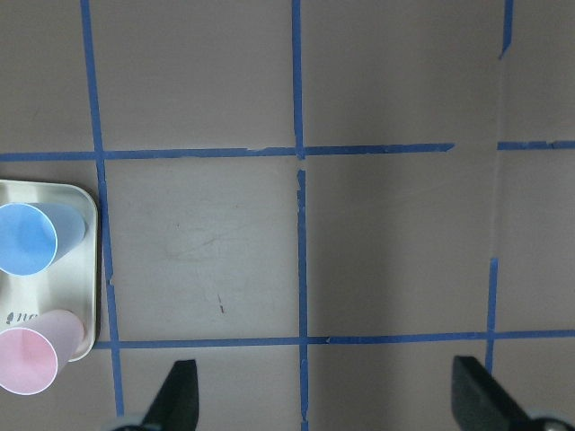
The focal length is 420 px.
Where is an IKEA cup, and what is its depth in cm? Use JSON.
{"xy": [39, 233], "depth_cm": 49.5}
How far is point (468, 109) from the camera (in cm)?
49.4
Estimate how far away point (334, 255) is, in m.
0.520
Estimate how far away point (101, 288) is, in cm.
52.5
